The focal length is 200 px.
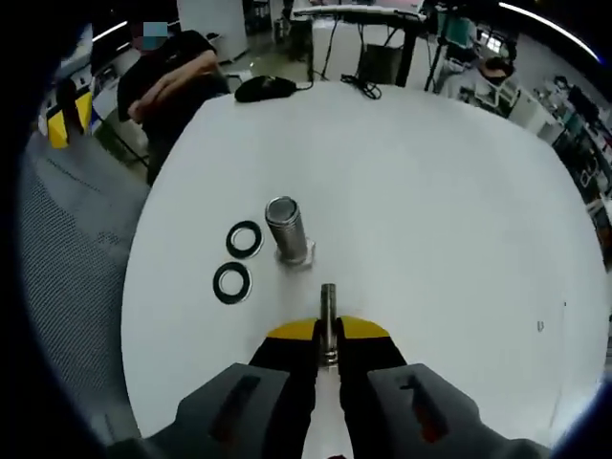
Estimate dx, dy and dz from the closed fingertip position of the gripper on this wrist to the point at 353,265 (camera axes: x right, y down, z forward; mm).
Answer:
(15, -26, 32)

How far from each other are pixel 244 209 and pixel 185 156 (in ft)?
0.522

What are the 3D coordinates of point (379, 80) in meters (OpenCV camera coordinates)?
(0.631, -1.584, 1.680)

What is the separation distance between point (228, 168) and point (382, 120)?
22.1 cm

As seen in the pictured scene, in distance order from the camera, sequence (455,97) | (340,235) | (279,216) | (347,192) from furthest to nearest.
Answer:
(455,97)
(347,192)
(340,235)
(279,216)

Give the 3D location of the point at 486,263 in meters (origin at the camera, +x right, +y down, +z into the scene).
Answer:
(0.171, 0.036, 0.155)

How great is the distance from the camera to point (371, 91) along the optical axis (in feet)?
0.966

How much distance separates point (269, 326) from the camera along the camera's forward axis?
137 mm

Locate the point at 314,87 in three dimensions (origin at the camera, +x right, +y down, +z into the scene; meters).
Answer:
(-0.011, -0.266, 0.315)

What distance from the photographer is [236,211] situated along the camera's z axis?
0.185 meters

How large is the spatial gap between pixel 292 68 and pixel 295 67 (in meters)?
0.058

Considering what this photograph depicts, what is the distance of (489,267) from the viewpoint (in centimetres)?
15.3

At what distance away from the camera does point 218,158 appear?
0.224 m

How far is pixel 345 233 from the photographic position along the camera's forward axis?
0.173m

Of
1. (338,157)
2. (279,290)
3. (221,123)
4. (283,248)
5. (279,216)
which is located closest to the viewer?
(279,216)

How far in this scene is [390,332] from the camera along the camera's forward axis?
5.25 inches

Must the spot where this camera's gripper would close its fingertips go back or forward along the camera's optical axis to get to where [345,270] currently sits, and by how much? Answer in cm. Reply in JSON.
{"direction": "forward", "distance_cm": 3.0}

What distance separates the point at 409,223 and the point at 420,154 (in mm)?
110

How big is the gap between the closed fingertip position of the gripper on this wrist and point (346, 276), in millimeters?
34

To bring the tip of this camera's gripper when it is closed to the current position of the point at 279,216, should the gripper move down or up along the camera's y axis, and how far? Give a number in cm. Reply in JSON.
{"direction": "up", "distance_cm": 6.2}

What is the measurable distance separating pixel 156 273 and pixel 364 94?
40.9cm

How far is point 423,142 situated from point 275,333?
278 mm

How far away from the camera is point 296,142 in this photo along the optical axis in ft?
0.757

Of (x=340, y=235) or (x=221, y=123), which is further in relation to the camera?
(x=221, y=123)

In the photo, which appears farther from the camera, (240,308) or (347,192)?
(347,192)

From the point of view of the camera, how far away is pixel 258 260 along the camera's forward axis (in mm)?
162

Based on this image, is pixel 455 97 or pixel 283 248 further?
pixel 455 97
